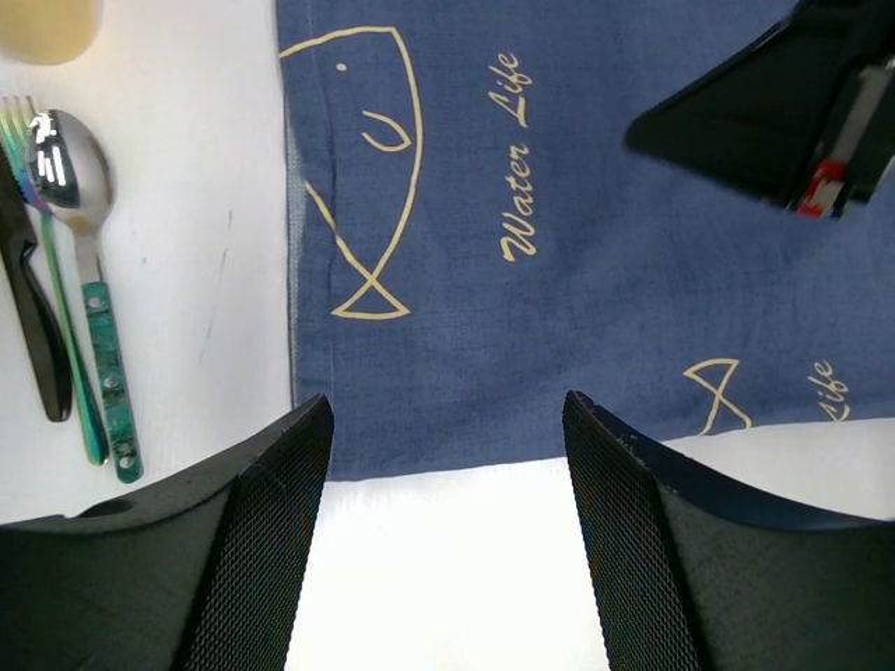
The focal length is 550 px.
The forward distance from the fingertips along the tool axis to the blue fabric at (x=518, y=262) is 20 cm.
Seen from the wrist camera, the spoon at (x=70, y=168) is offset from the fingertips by 21 cm left.
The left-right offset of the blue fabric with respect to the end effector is 5 cm right.
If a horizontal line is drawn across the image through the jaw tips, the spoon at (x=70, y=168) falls above it.
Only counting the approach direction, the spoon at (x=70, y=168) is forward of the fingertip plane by 19 cm.
